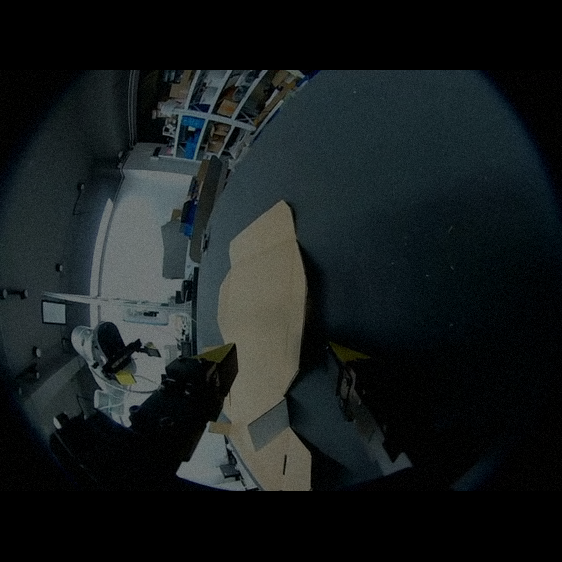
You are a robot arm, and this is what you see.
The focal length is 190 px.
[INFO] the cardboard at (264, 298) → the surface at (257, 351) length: 0.06 m.
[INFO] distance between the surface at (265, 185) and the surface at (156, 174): 3.75 m.
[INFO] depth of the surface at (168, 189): 2.71 m.
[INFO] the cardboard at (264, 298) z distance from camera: 0.19 m.
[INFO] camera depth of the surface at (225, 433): 0.27 m.
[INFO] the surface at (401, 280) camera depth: 0.08 m.
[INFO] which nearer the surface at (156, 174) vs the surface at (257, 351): The surface at (257, 351).
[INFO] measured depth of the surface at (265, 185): 0.23 m.
